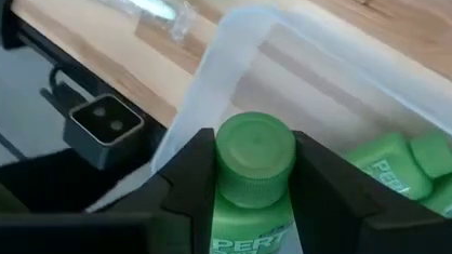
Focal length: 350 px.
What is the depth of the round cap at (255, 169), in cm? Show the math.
Physical span ≈ 2.5 cm
Edge pixels: (255, 112), (255, 208)
Span in pixels = 208 - 112 = 96 px
Depth = focal length * physical span / span in pixels = 350 * 2.5 / 96 = 9.1 cm
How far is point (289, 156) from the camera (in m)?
0.090
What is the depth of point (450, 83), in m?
0.185
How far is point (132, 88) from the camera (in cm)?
29.1
